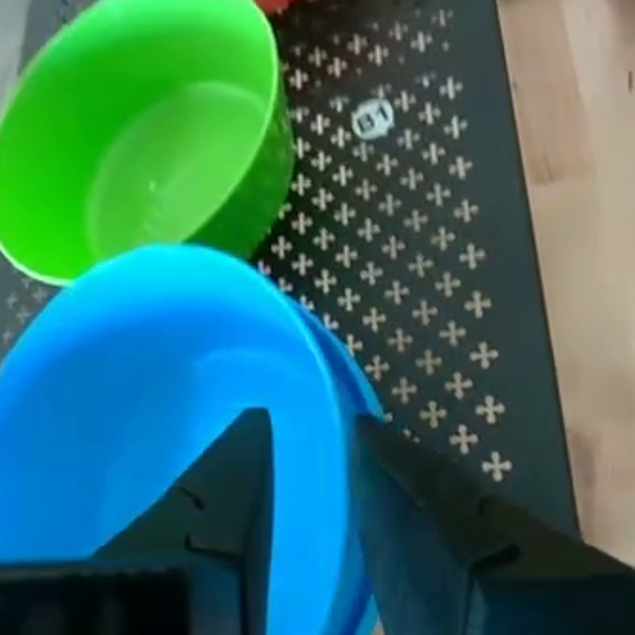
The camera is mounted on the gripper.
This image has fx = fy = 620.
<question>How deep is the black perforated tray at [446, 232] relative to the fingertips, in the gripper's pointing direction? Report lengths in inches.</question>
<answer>3.9 in.</answer>
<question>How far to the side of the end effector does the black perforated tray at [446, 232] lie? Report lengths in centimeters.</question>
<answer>4.9 cm to the right to line up with the black perforated tray at [446, 232].</answer>
